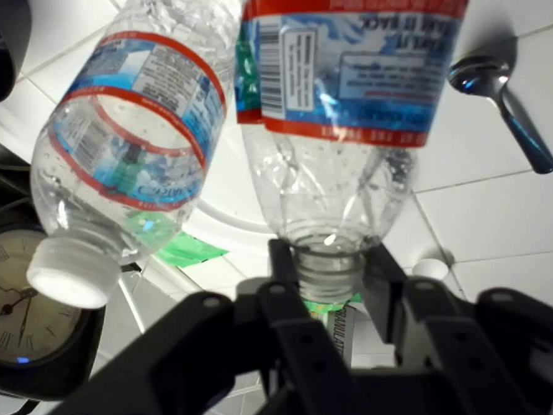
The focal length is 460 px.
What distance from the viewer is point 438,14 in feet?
0.400

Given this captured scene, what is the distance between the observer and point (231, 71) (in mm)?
208

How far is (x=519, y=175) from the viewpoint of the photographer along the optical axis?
342 mm

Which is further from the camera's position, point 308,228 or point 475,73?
point 475,73

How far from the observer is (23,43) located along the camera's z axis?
0.281 metres

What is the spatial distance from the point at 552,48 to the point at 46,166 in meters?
0.265

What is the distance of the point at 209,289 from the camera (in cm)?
59.7

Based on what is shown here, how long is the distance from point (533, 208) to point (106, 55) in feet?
1.093

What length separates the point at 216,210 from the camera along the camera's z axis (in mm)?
434

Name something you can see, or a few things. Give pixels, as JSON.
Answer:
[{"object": "uncapped water bottle", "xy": [354, 66]}]

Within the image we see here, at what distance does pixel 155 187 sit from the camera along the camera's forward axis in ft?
0.518

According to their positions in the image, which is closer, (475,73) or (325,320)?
(475,73)

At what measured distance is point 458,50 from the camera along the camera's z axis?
27.1 centimetres

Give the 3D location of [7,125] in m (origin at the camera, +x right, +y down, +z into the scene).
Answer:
(-0.240, -0.073, 0.391)

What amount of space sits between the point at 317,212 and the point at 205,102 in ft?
0.235

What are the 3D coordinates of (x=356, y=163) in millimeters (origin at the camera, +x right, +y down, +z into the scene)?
(23, -13, 136)

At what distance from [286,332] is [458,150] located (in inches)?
10.75

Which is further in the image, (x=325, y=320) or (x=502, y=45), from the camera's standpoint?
(x=325, y=320)
